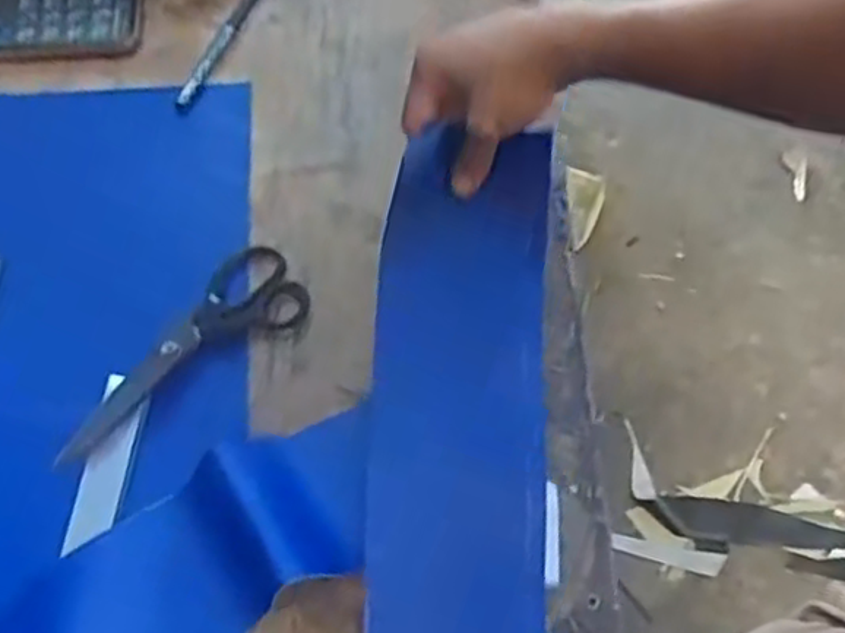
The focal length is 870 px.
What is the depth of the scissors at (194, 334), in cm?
58.2
